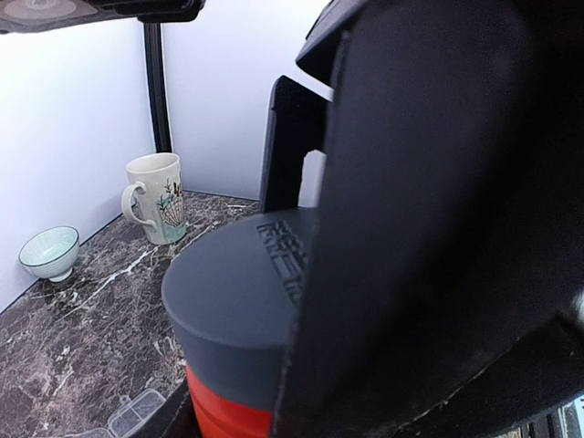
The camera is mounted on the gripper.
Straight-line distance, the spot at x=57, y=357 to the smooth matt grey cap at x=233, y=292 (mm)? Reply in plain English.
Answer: Around 400 mm, point to point.
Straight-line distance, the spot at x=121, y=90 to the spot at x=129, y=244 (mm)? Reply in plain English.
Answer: Around 334 mm, point to point.
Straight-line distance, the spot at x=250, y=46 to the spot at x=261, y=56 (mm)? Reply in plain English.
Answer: Around 33 mm, point to point.
